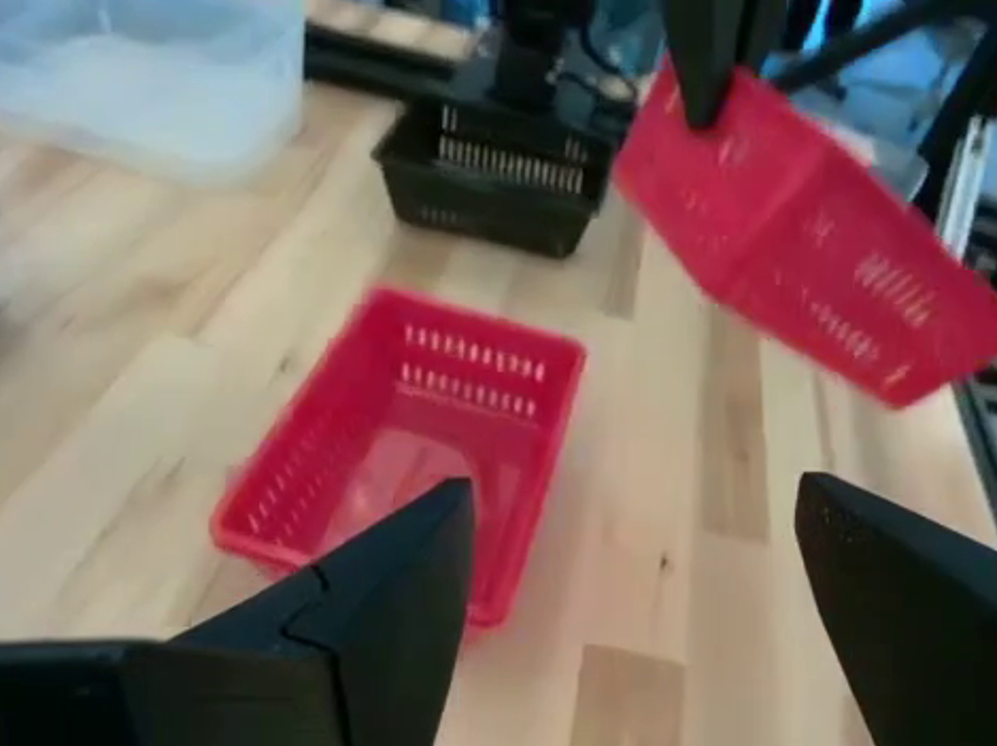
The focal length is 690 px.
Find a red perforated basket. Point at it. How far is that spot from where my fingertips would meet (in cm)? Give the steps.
Where the fingertips would meet: pixel (635, 507), depth ≈ 11.0 cm
Red perforated basket: pixel (808, 251), depth ≈ 20.8 cm
Forward = object depth − fingertip depth = 20.8 − 11.0 = 9.8 cm
Right of the fingertips ≈ 6.2 cm
Down from the fingertips ≈ -6.0 cm
Straight-line distance = √(forward² + right² + down²) = √(9.8² + 6.2² + (-6.0)²) = 13.1 cm
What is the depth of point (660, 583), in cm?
34.0
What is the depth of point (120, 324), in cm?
38.3
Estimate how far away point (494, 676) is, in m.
0.295
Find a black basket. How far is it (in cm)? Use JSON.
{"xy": [526, 166], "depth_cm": 54.9}
